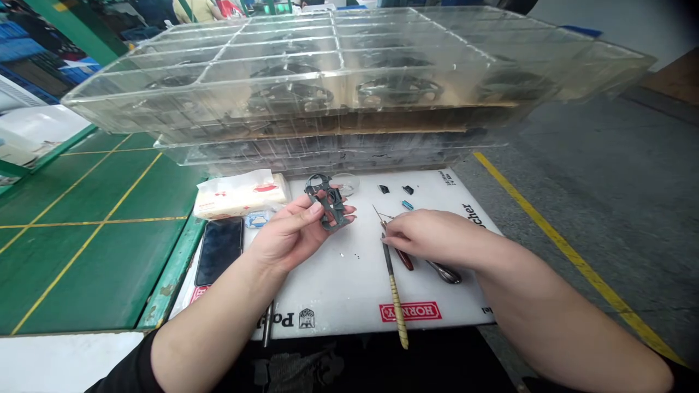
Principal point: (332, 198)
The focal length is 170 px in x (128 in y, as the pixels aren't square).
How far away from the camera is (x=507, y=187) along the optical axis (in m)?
1.323

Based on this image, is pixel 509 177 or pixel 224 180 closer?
pixel 224 180

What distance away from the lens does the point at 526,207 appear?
123.5 centimetres

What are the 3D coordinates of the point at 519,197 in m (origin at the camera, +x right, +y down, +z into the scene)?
(1.386, -0.006, 1.274)

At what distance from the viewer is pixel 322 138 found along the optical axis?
28.0 centimetres

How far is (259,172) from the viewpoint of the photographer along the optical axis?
13.55 inches

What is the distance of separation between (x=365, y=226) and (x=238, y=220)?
26.9cm

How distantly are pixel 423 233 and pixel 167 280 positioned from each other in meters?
0.461

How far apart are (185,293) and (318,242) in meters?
0.278

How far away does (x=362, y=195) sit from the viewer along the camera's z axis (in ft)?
1.313

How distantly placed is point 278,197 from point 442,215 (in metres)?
0.274

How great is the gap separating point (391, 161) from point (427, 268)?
28.9cm

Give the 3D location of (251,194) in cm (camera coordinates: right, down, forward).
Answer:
(-15.9, -1.0, 34.0)

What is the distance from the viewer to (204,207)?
33.2cm

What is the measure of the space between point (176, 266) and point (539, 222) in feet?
6.327

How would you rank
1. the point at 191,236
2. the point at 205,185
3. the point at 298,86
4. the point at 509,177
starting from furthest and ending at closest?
the point at 509,177, the point at 191,236, the point at 205,185, the point at 298,86

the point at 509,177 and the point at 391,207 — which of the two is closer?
the point at 391,207

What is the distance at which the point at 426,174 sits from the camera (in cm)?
42.9

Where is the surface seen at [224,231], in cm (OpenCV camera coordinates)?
(-22.2, 9.1, 35.4)

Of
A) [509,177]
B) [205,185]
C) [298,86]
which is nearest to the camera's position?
[298,86]

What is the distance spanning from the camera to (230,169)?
0.350m

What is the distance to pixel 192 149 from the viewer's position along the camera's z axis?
0.995ft
